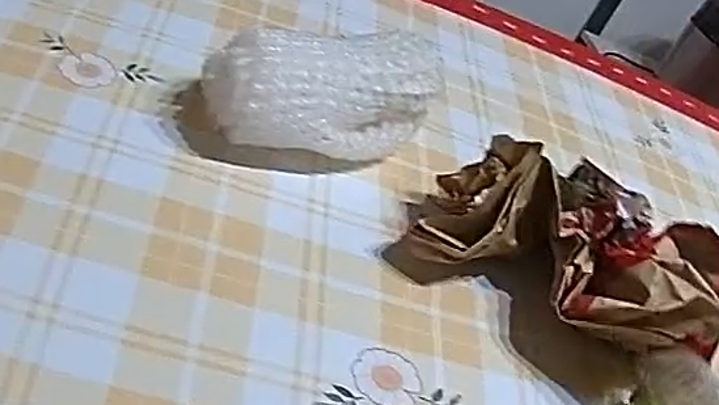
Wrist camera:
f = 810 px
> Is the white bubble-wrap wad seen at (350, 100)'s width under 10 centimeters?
Yes
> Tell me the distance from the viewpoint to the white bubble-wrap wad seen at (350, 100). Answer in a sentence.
Measured from the camera, the white bubble-wrap wad seen at (350, 100) is 0.380 meters away.
